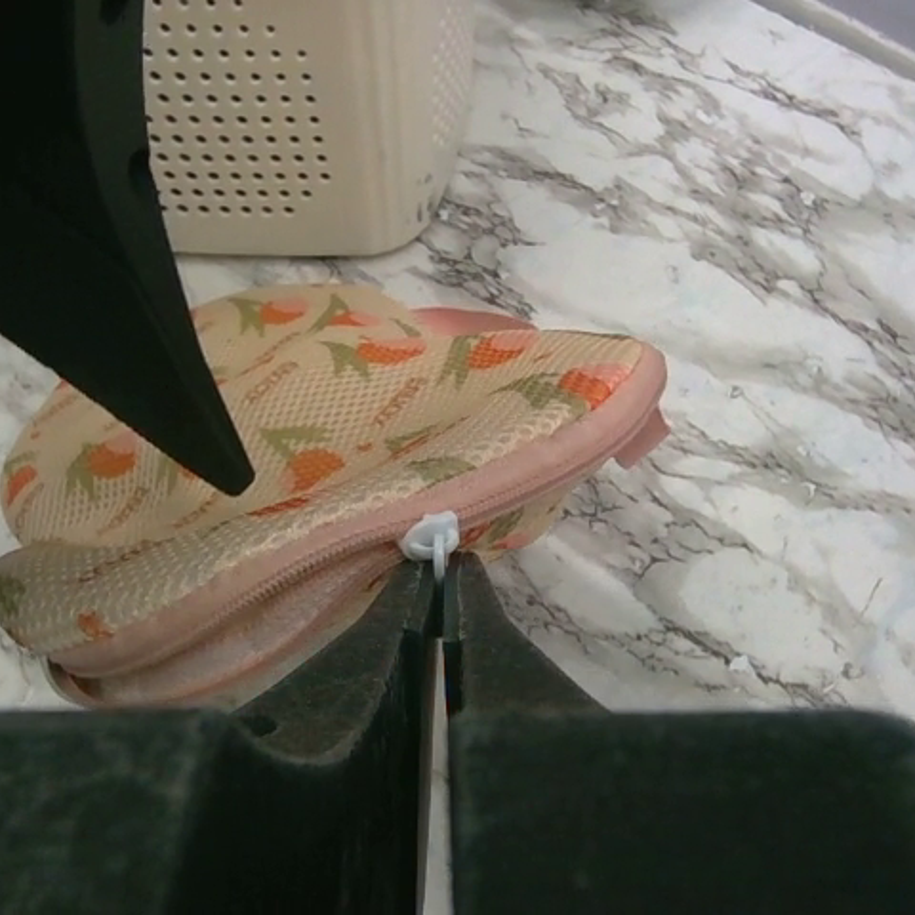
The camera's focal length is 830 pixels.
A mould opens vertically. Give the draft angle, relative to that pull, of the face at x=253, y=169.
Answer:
2°
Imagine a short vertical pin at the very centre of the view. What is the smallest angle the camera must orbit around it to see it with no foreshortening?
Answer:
58°
